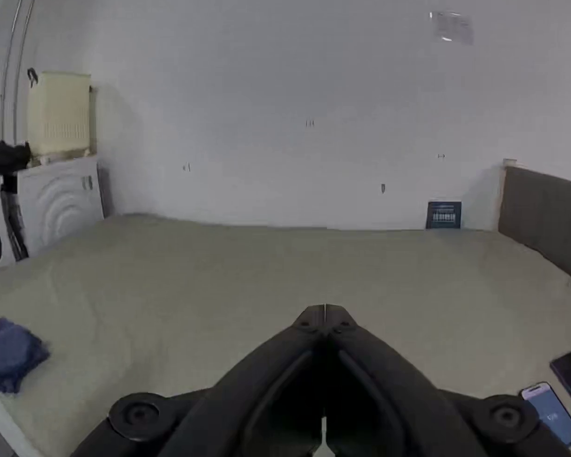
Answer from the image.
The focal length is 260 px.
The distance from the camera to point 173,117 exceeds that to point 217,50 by 0.160 meters.
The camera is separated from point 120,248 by 0.947 meters.
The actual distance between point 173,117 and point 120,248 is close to 0.704 meters.
